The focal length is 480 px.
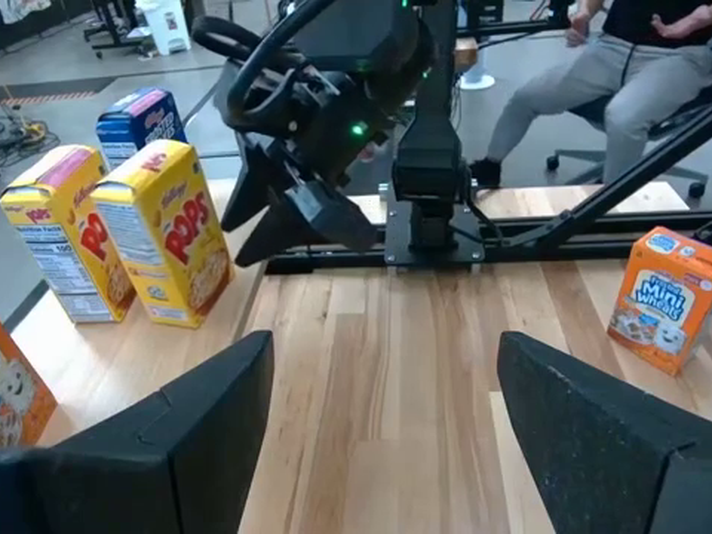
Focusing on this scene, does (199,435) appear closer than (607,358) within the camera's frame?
Yes

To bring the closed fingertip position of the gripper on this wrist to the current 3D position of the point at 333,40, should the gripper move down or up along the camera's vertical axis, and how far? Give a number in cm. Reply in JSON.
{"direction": "up", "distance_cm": 14.4}

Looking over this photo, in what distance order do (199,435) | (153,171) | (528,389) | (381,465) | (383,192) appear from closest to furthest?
(199,435), (528,389), (153,171), (381,465), (383,192)

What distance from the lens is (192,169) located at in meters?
0.350

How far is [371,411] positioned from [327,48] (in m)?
0.337

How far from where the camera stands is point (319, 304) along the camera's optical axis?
0.604m

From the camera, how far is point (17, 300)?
211.7cm

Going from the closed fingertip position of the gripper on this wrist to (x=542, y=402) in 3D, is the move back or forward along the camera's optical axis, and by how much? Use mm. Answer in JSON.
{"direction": "back", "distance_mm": 23}

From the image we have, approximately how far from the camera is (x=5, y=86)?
179.93 inches

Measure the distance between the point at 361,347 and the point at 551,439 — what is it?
0.461 meters

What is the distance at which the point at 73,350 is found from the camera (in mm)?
368

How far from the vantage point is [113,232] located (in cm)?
32.3

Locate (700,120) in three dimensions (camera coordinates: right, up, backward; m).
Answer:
(0.363, 0.154, -0.507)

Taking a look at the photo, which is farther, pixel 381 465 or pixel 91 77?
pixel 91 77

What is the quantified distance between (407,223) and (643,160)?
0.290 m

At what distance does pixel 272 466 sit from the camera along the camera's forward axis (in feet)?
1.434

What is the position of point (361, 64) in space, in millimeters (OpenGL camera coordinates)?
(3, 113, -268)

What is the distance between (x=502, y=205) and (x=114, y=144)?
0.535m

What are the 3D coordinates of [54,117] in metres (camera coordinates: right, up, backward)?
(-2.490, 1.229, -3.896)

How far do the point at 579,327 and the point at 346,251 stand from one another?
0.996ft

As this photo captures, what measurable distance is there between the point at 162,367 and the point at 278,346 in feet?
0.705

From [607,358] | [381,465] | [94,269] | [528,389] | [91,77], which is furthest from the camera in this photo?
[91,77]

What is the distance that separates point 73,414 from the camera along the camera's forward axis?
32.0cm

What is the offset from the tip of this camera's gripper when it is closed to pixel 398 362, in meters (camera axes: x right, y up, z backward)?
(0.037, -0.083, -0.410)

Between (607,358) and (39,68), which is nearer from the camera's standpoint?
(607,358)

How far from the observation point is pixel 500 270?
62.1 centimetres

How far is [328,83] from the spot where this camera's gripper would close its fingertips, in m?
0.257
